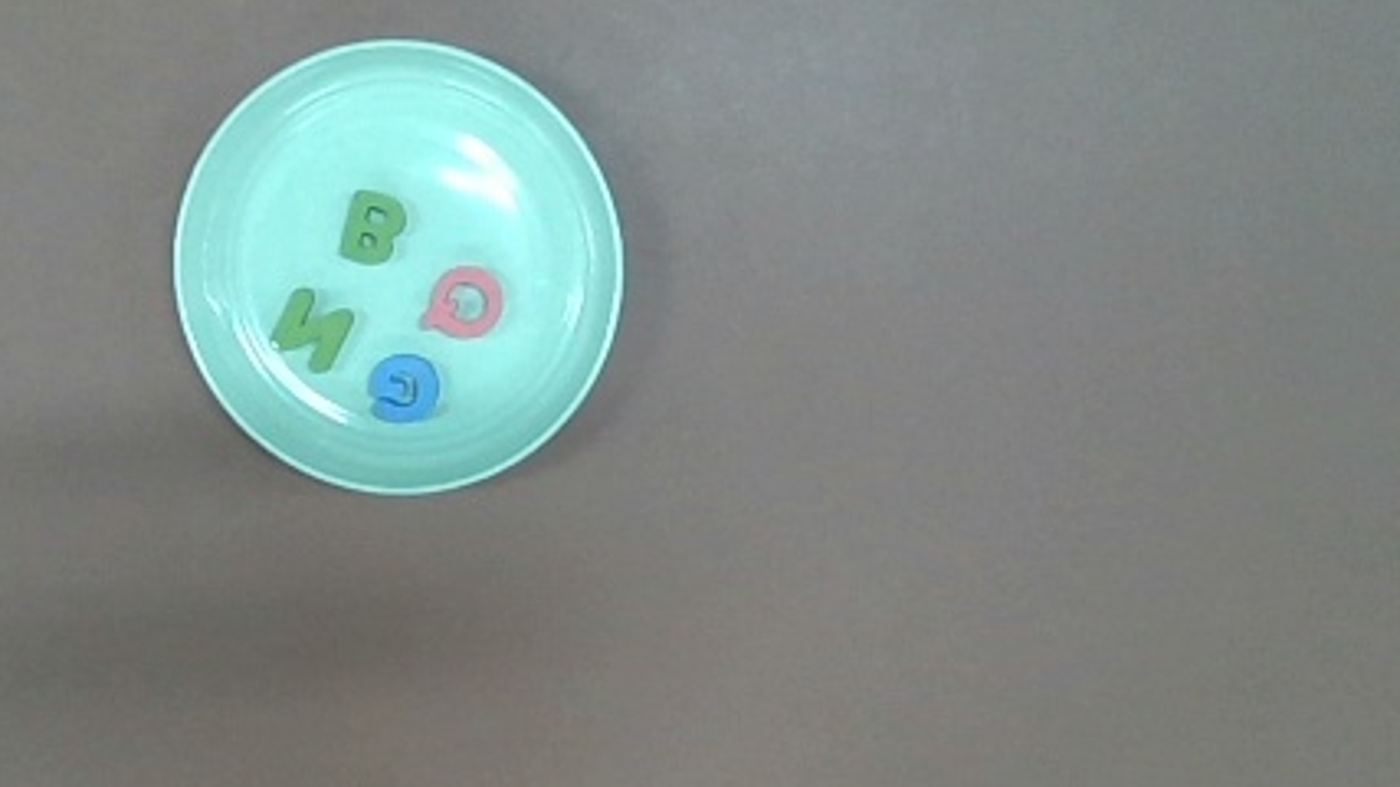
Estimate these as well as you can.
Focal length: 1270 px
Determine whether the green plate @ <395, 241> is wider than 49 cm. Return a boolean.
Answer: false
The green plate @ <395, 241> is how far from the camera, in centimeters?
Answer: 57.8 cm
